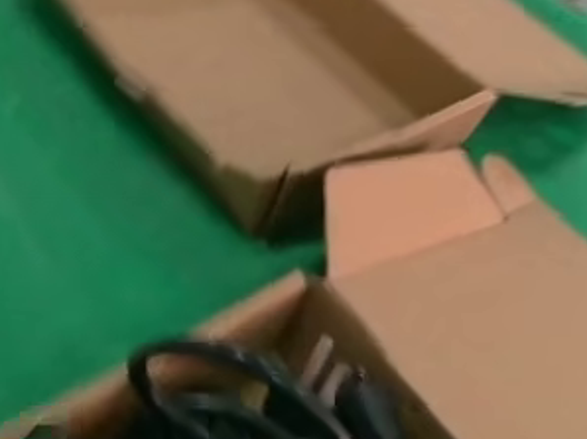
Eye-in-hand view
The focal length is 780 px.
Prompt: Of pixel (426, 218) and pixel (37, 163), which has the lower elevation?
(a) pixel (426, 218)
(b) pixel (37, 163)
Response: (b) pixel (37, 163)

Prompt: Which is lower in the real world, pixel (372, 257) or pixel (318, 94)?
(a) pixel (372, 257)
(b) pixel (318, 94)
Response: (b) pixel (318, 94)

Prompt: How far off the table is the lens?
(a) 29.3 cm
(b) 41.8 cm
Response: (a) 29.3 cm

